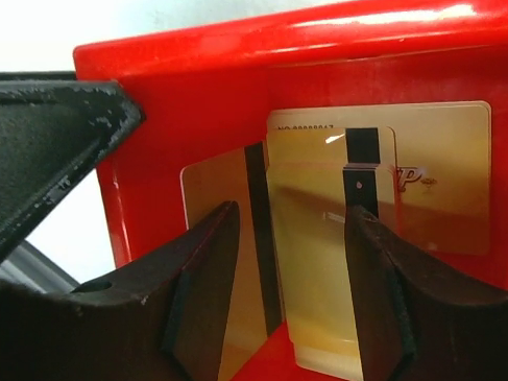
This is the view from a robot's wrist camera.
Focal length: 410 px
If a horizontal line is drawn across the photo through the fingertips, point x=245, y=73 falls above it.
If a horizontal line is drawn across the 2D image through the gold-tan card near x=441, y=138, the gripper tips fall below it.
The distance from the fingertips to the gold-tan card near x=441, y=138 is 58 mm.
